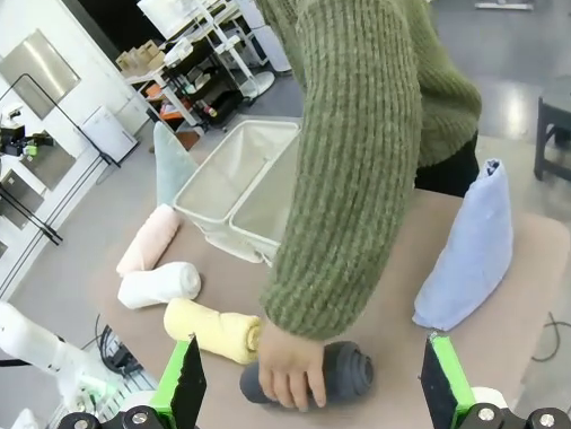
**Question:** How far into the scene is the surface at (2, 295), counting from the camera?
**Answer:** 357.6 cm

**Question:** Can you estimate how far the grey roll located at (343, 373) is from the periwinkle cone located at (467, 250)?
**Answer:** 23.6 cm

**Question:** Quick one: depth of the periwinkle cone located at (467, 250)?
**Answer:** 50.7 cm

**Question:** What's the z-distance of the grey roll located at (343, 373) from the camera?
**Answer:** 52.3 cm

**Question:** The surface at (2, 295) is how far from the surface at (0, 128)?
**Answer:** 356.9 cm

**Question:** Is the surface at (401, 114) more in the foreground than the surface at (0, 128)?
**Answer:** yes

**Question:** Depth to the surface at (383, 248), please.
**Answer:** 37.8 cm

